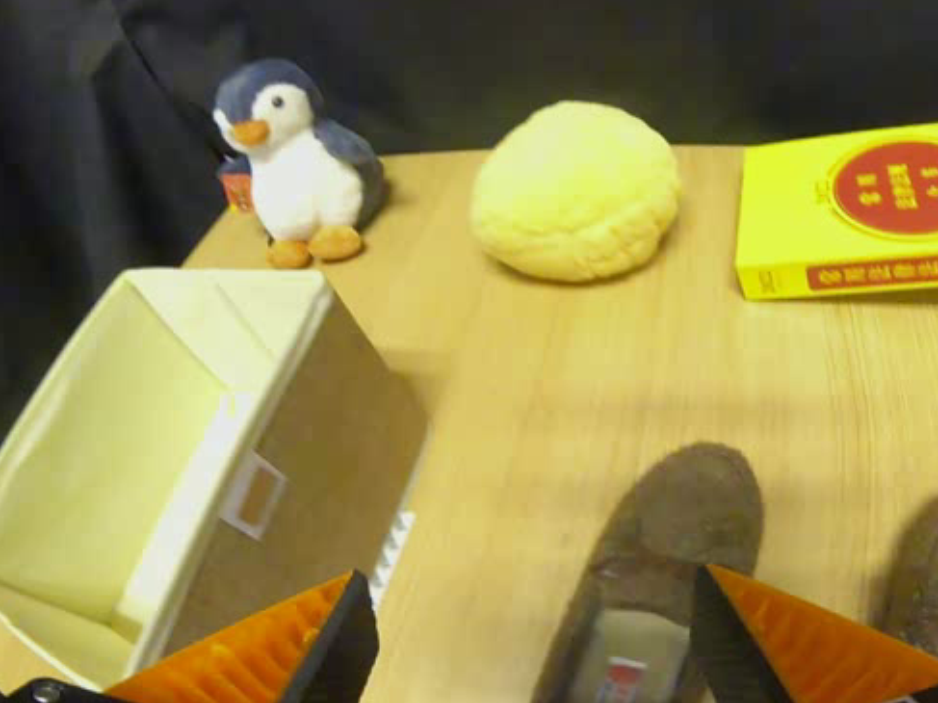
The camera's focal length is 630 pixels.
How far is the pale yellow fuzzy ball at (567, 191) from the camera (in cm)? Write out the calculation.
Actual size ≈ 15.7 cm
Endpoints: (472, 191), (678, 191)
Size in the image = 678 − 472 = 206 px
Depth = focal length × actual size / size in the image = 630 × 15.7 / 206 = 48.0 cm
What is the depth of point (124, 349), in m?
0.38
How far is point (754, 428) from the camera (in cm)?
39.8
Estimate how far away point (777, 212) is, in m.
0.47
